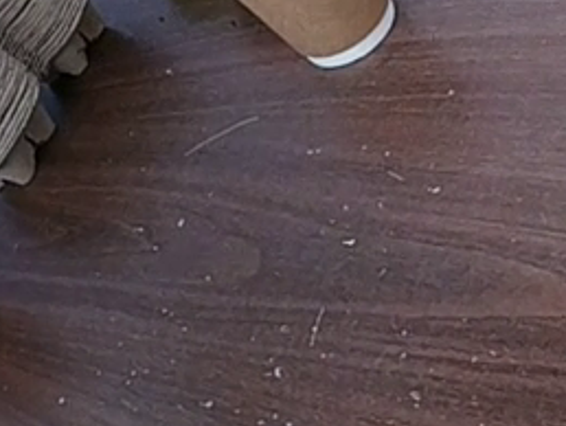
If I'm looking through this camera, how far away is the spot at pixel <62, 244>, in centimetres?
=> Approximately 49.7 centimetres.
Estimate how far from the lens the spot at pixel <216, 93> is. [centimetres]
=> Roughly 48.5 centimetres from the viewpoint.
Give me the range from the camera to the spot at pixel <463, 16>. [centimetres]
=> 39.2 centimetres.
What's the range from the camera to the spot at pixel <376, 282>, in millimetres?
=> Somewhere near 332 millimetres.
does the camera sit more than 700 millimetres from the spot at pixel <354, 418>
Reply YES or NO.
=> NO.
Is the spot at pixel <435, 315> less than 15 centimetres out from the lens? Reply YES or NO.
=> NO.
